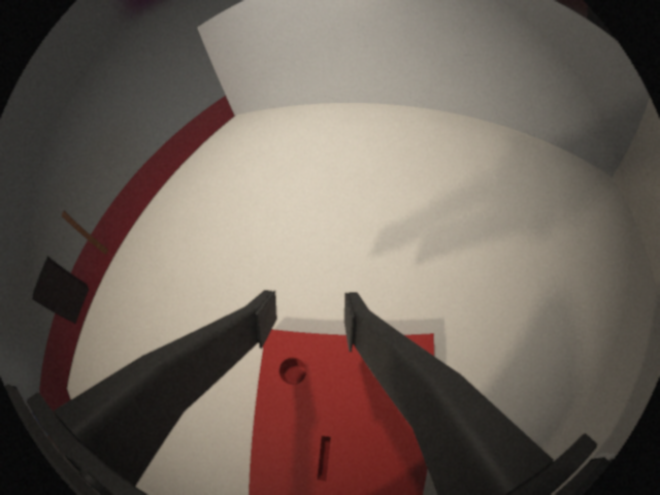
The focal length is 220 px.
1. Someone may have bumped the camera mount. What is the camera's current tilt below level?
approximately 56 degrees
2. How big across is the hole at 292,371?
approximately 23 millimetres
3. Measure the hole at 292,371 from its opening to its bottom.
approximately 11 millimetres
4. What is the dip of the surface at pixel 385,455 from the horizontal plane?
approximately 0 degrees
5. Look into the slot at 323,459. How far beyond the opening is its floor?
approximately 11 millimetres
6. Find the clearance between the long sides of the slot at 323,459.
approximately 7 millimetres
